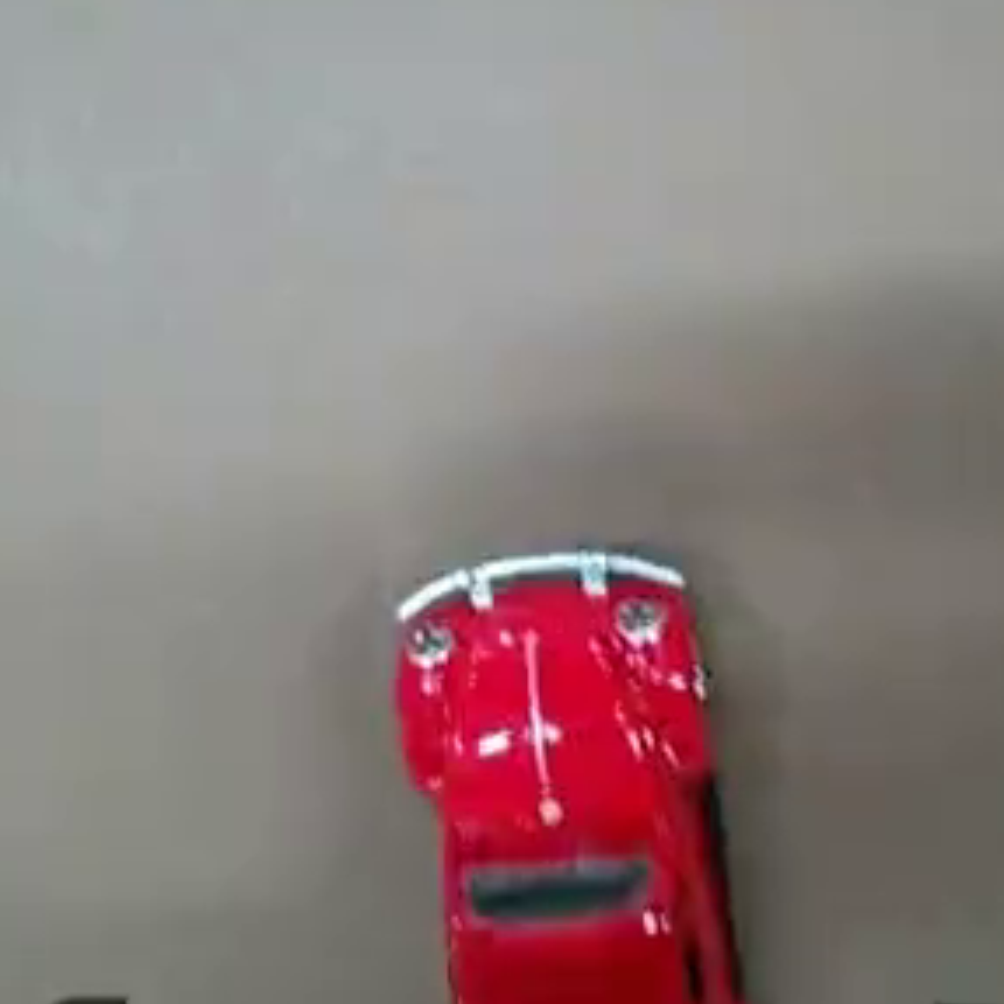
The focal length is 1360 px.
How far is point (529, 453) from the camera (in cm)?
20.4
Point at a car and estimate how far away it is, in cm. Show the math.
Pixel: (561, 904)
Endpoints: (444, 927), (728, 889)
Size in the image = √((728 - 444)² + (927 - 889)²) = 287 px
True size ≈ 4.2 cm
Depth = focal length · true size / size in the image = 1360 · 4.2 / 287 = 19.9 cm
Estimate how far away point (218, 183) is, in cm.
19.9
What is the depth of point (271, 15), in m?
0.193
